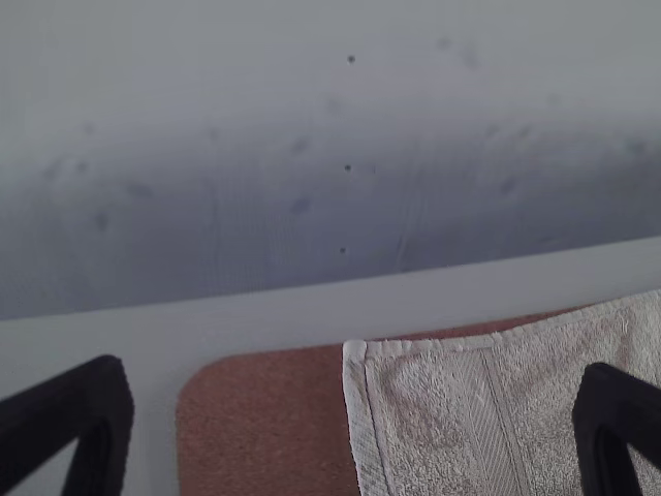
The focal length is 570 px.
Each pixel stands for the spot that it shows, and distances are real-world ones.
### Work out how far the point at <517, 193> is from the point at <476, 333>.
Approx. 443 mm.

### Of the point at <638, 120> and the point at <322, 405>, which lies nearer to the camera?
The point at <322, 405>.

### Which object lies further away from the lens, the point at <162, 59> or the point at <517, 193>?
The point at <517, 193>.

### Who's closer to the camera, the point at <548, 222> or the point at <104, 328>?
The point at <104, 328>.

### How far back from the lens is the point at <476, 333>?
Approx. 341 mm.

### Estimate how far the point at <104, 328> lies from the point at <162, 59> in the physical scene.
Approx. 298 mm.

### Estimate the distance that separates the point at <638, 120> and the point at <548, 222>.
Approx. 213 mm.

